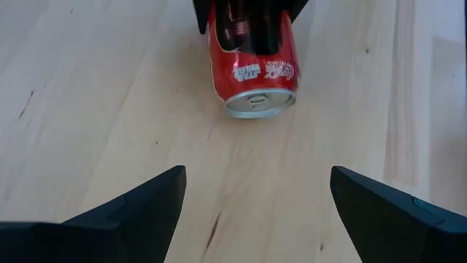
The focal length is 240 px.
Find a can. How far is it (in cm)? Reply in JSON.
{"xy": [255, 71], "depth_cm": 15.5}
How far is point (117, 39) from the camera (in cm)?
20.3
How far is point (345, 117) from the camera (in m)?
0.221
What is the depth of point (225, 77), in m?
0.161
